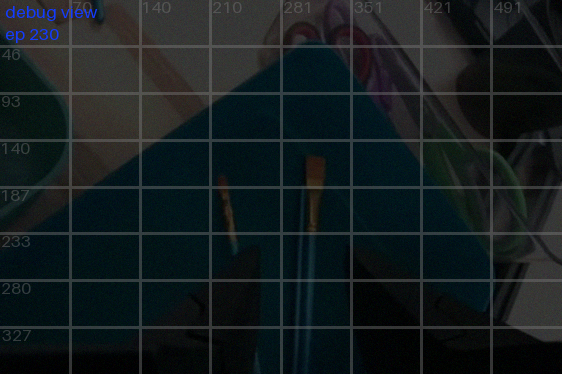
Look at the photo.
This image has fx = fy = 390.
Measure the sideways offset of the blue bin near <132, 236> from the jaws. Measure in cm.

8.7 cm to the left

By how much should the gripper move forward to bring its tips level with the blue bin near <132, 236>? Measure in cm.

9.2 cm

